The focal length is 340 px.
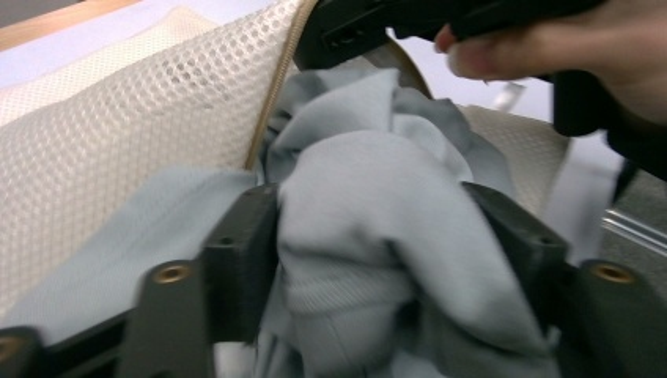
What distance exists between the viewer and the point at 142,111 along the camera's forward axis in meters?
0.13

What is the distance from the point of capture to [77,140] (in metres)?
0.13

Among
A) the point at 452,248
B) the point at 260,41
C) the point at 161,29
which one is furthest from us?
the point at 161,29

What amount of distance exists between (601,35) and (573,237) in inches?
6.18

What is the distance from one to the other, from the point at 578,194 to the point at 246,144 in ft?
0.82

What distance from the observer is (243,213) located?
8.2cm

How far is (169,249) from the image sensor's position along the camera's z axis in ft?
0.34

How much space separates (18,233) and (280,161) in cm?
10.6

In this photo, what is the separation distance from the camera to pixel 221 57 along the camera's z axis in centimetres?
12.9

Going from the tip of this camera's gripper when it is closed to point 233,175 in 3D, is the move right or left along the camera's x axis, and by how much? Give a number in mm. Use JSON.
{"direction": "left", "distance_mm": 45}

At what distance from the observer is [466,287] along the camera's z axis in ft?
0.21

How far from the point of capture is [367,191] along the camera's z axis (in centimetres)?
7.9

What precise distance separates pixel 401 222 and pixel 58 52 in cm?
37.8

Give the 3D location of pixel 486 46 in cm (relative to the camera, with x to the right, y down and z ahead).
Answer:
(5.9, -5.4, 12.8)

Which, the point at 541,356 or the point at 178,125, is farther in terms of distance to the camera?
the point at 178,125

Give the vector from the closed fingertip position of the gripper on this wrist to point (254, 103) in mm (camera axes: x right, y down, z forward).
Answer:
(-41, -40, 19)

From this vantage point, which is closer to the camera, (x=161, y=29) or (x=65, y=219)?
(x=65, y=219)

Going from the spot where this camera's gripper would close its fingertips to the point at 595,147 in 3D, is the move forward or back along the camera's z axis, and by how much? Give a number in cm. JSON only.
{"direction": "forward", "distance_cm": 17.3}

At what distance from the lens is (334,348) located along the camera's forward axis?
76mm

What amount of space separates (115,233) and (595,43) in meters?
0.17

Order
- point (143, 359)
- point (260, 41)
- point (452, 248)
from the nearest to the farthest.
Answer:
point (143, 359), point (452, 248), point (260, 41)

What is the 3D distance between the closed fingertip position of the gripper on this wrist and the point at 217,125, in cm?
6.7

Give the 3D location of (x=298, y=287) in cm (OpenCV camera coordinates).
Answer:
(-0.8, 2.3, 7.9)

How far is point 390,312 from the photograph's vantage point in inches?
3.00

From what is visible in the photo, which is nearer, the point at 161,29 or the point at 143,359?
the point at 143,359

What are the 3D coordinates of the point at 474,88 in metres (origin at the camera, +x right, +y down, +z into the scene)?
(0.126, -0.088, 0.300)

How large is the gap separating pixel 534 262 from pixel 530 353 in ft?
0.06
